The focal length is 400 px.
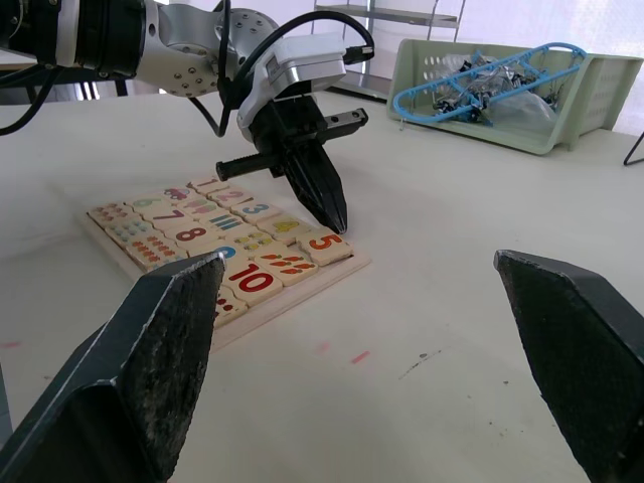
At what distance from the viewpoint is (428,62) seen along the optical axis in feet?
2.036

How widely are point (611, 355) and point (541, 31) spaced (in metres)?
0.833

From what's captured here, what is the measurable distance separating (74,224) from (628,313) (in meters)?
0.338

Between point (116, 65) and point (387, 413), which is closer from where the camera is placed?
point (387, 413)

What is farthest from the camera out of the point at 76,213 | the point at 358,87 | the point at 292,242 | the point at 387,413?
the point at 358,87

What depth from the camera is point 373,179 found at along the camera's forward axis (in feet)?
1.284

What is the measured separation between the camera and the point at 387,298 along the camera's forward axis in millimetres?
233

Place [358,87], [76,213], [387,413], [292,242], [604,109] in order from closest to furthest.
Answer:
[387,413]
[292,242]
[76,213]
[604,109]
[358,87]

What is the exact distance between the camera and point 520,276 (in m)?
0.089

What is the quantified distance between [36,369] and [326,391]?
5.30 inches

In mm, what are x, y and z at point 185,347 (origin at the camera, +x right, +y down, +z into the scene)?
(-26, 21, 77)

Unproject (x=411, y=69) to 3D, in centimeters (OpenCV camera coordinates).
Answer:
(14.0, -26.0, 60.3)

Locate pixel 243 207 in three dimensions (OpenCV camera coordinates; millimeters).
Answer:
(-62, -25, 316)

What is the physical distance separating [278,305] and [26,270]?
0.167 metres

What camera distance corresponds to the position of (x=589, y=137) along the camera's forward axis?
547 mm

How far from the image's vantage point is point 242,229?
288 millimetres

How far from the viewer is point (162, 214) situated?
0.306 metres

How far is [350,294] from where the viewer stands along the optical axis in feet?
0.776

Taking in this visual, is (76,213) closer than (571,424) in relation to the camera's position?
No

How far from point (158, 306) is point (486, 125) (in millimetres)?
586

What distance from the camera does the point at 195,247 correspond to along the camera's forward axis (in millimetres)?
266

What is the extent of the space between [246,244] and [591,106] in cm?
48.9

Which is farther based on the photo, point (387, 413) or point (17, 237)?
point (17, 237)
